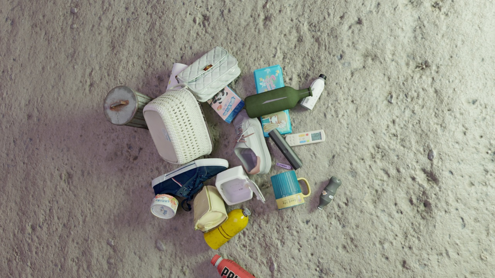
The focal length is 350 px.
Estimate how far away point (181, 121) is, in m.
1.07
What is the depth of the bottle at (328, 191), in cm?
107.7
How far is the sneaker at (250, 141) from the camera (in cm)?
113.4
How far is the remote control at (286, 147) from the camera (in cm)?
112.5
